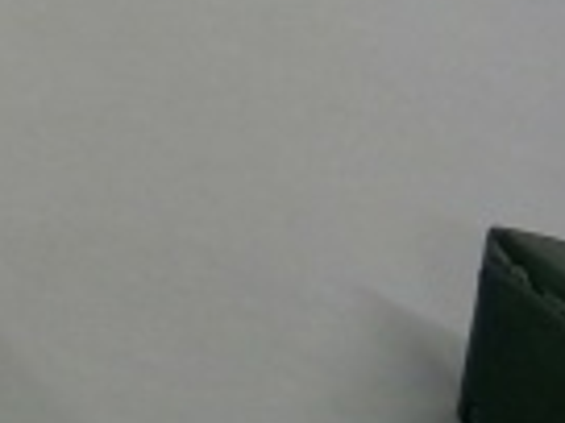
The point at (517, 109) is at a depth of 14 cm.
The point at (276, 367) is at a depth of 11 cm.
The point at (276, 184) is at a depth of 12 cm.
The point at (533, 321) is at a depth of 9 cm.
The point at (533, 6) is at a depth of 15 cm.
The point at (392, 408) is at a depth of 11 cm.
